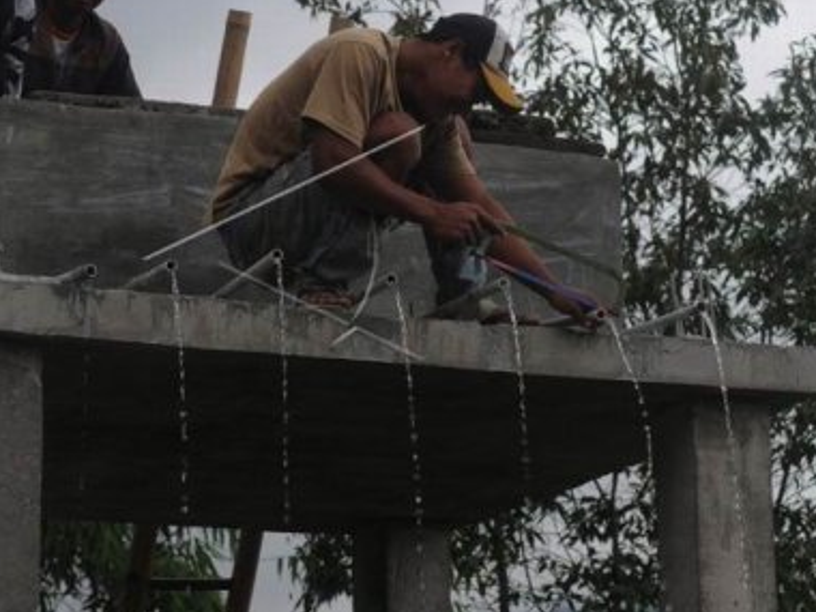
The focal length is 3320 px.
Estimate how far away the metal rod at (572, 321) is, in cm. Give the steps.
Endpoints: (539, 324), (606, 317)
Physical size ≈ 26.8 cm
Apparent size = √((606 - 539)² + (324 - 317)²) = 67 px
Depth = focal length × physical size / apparent size = 3320 × 26.8 / 67 = 1328.0 cm
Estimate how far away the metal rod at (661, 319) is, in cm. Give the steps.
Endpoints: (628, 333), (706, 303)
Physical size ≈ 33.8 cm
Apparent size = √((706 - 628)² + (333 - 303)²) = 84 px
Depth = focal length × physical size / apparent size = 3320 × 33.8 / 84 = 1335.9 cm
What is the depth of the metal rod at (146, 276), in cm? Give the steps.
Endpoints: (122, 288), (176, 262)
Physical size ≈ 23.4 cm
Apparent size = √((176 - 122)² + (288 - 262)²) = 60 px
Depth = focal length × physical size / apparent size = 3320 × 23.4 / 60 = 1294.8 cm
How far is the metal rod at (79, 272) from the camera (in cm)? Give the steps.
Endpoints: (57, 282), (97, 268)
Physical size ≈ 15.9 cm
Apparent size = √((97 - 57)² + (282 - 268)²) = 42 px
Depth = focal length × physical size / apparent size = 3320 × 15.9 / 42 = 1256.9 cm
